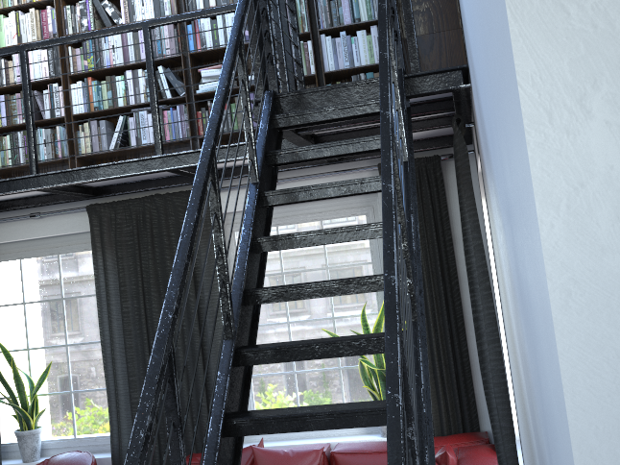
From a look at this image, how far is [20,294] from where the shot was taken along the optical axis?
20.8 ft

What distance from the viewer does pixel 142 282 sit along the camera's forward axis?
19.4 feet

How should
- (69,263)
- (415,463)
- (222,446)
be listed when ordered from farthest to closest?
(69,263), (222,446), (415,463)

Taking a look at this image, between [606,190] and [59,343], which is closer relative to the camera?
[606,190]

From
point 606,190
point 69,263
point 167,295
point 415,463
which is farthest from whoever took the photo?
point 69,263

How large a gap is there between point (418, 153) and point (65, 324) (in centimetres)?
287

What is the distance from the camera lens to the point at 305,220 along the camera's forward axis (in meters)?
5.92

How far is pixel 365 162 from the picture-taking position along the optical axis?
573cm

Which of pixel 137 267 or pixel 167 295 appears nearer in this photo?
pixel 167 295

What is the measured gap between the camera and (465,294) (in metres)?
5.60

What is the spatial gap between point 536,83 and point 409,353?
1318mm

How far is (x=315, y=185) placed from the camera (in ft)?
10.4

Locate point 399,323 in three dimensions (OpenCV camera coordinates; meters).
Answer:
(0.20, 0.20, 1.96)

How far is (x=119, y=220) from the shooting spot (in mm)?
5939

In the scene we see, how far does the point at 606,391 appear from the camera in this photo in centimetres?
103

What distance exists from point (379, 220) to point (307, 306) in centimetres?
78

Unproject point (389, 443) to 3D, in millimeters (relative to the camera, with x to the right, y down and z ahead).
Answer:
(155, 416, 1722)

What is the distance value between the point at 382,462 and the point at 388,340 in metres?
3.55

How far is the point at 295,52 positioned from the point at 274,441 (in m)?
2.70

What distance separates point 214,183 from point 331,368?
344 cm

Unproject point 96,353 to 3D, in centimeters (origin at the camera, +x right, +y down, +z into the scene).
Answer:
(-157, 88, 623)

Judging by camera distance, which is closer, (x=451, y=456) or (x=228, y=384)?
(x=228, y=384)

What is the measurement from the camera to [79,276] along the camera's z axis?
20.6 feet
